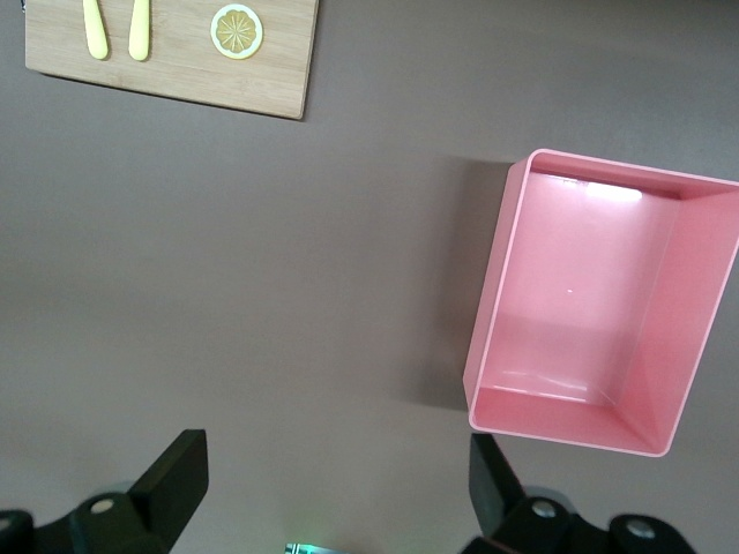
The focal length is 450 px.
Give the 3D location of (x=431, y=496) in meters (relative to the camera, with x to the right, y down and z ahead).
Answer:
(0.086, 0.320, 0.653)

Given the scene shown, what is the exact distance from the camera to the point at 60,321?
608mm

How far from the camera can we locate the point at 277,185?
1.846 feet

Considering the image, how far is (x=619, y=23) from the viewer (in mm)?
513

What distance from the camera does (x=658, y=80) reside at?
0.525 metres

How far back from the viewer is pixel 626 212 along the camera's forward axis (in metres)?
0.557

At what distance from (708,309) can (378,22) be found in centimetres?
49.1

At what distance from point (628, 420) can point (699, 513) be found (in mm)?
215

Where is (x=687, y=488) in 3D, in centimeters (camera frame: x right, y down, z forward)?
(45.3, 30.2, 63.7)

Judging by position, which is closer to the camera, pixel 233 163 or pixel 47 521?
pixel 233 163

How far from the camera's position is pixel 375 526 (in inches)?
26.23

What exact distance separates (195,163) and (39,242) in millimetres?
240

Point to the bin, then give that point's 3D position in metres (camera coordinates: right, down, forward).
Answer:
(492, 313), at (0.133, 0.038, 0.495)

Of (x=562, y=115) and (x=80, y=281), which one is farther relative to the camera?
(x=80, y=281)

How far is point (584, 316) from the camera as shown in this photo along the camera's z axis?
0.587 m

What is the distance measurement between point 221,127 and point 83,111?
172mm

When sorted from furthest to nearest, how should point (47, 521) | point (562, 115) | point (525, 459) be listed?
point (47, 521) → point (525, 459) → point (562, 115)

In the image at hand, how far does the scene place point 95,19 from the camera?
0.507 meters
